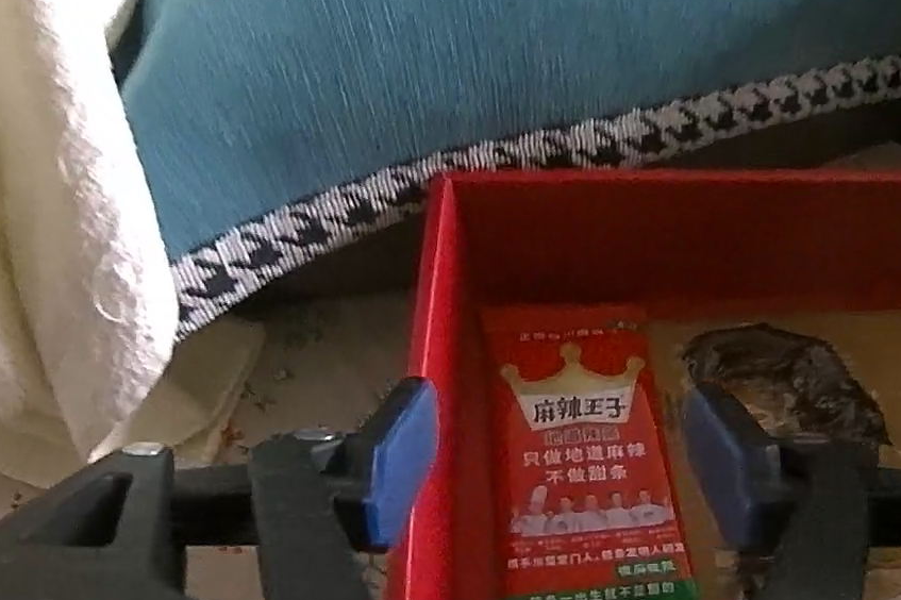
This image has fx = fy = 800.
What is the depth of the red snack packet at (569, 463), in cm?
26.2
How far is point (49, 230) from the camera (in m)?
0.182
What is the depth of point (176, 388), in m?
0.259
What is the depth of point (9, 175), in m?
0.183
